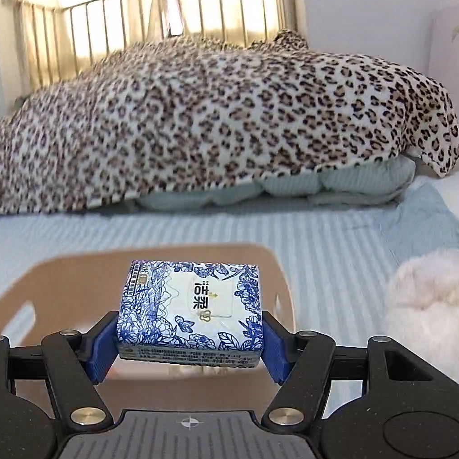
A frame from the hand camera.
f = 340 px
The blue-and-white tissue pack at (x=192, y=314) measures 5.1 centimetres across.
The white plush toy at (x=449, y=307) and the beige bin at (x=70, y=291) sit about 44.7 centimetres from each other.
